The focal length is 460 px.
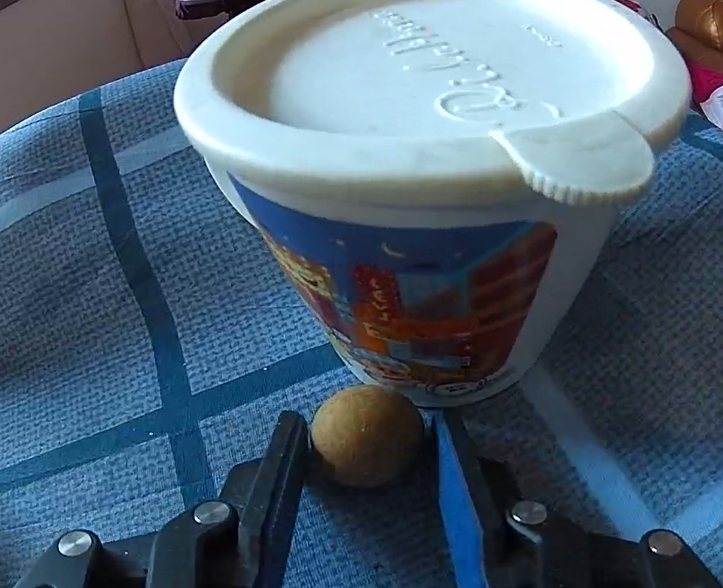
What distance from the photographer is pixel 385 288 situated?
0.076m

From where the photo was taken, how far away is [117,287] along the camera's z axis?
0.152 m

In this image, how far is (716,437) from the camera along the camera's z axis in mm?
91

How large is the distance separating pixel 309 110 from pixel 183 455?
10.4 cm

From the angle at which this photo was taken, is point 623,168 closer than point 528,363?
Yes

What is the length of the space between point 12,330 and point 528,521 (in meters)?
0.182

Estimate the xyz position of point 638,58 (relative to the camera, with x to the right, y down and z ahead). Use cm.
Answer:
(4.9, -4.3, 6.4)

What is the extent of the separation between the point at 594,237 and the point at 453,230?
1.27 inches

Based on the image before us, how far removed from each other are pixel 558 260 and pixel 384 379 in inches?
2.38

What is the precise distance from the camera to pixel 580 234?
6.9 cm

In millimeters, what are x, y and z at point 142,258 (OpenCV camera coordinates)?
(-79, -13, 153)

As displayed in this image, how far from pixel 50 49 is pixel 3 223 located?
172.9 centimetres

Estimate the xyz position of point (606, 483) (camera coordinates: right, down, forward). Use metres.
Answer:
(0.067, 0.052, 0.106)

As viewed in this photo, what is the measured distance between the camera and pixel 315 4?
9.8 centimetres

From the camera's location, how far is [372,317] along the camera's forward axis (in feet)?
0.286

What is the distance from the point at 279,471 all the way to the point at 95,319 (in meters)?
0.104

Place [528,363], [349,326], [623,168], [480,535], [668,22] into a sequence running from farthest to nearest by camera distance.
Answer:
1. [668,22]
2. [528,363]
3. [349,326]
4. [480,535]
5. [623,168]

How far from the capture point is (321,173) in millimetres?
55

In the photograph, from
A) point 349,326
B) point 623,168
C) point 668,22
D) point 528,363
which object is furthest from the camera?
point 668,22

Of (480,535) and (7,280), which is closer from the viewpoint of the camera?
(480,535)

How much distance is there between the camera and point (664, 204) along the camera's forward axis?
0.121m

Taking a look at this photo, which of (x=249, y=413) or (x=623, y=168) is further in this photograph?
(x=249, y=413)

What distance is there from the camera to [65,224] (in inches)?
5.81
